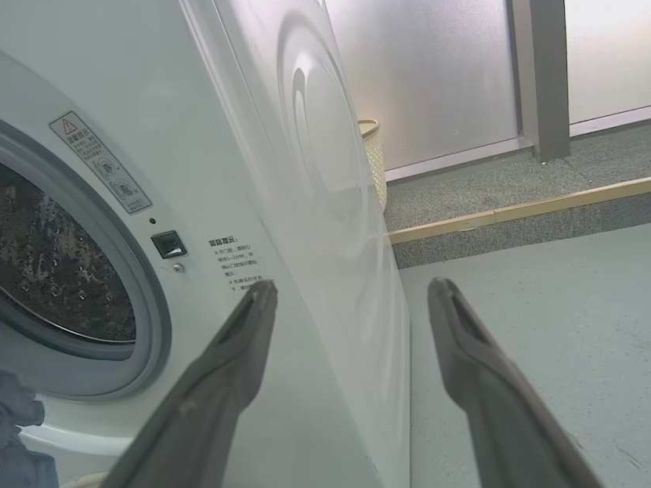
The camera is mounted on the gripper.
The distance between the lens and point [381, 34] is 1080 millimeters.
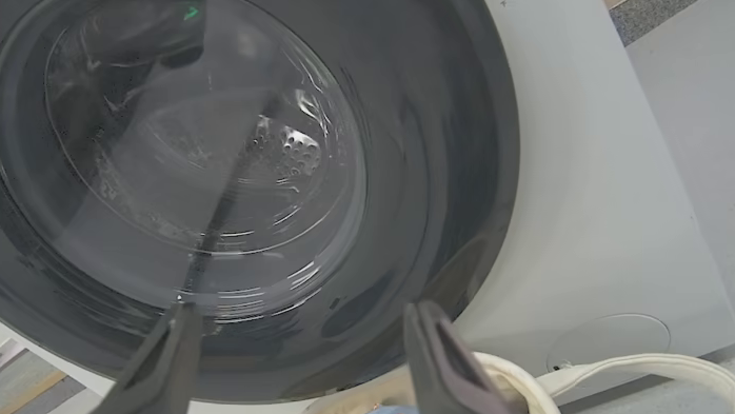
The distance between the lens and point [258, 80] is 394 millimeters.
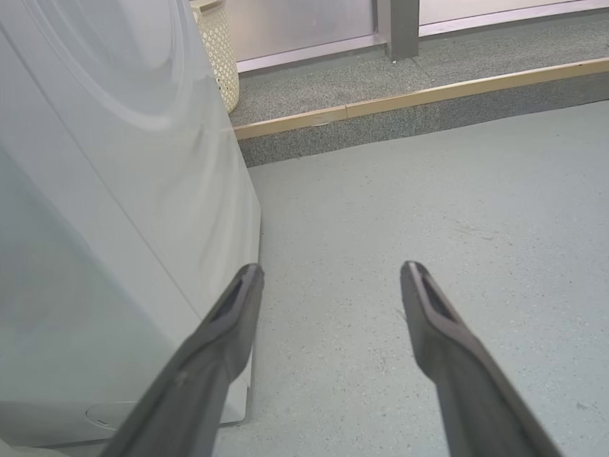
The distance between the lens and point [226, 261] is 501 millimeters.
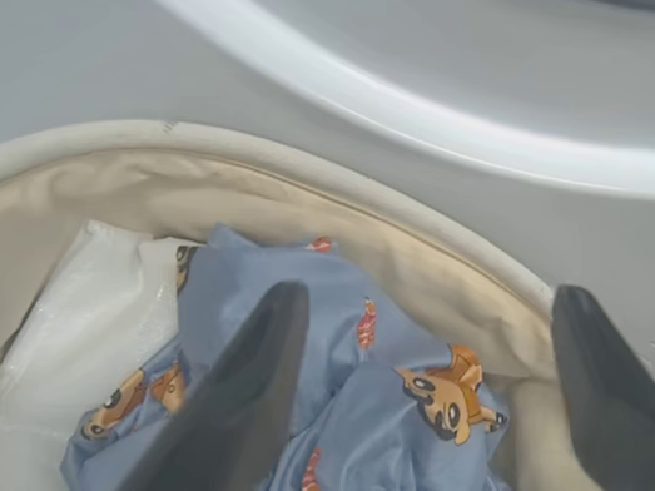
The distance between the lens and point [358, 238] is 299 millimeters.
